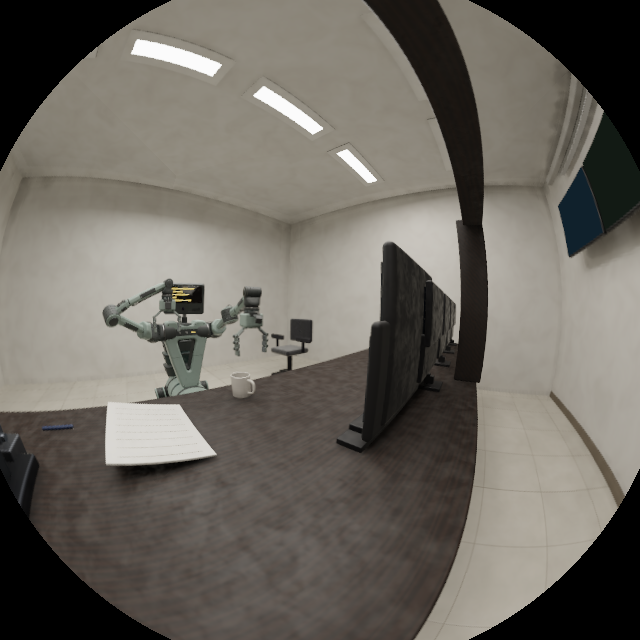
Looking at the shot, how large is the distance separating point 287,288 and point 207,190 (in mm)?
2936

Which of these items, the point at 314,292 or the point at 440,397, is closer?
the point at 440,397

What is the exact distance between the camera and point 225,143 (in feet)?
6.212

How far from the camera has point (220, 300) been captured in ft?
12.410

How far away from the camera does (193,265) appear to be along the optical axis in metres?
3.284

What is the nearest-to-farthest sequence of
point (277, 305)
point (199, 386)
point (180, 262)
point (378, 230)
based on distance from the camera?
1. point (199, 386)
2. point (180, 262)
3. point (378, 230)
4. point (277, 305)

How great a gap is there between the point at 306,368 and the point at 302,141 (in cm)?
268.3

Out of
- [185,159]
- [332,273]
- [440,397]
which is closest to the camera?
[440,397]

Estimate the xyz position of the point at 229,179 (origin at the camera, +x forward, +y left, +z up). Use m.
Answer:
(2.790, 1.513, 2.349)

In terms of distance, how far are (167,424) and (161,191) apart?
406.7 cm

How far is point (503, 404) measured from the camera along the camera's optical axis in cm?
190.0

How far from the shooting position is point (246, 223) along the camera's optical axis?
405.3cm

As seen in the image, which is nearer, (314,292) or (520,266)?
(520,266)

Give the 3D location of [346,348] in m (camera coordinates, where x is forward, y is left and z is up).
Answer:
(4.117, -0.519, -0.558)

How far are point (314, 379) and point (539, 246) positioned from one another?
3.662 meters

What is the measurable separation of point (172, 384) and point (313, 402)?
1.071 m

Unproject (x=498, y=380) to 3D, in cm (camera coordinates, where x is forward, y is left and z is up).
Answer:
(233.2, -270.7, -91.8)

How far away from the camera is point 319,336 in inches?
178.92

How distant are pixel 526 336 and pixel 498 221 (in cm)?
179.0

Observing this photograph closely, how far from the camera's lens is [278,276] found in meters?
4.875

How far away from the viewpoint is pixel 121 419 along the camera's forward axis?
0.363m

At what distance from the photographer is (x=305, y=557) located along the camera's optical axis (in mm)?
173

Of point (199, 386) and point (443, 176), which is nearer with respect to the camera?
point (199, 386)
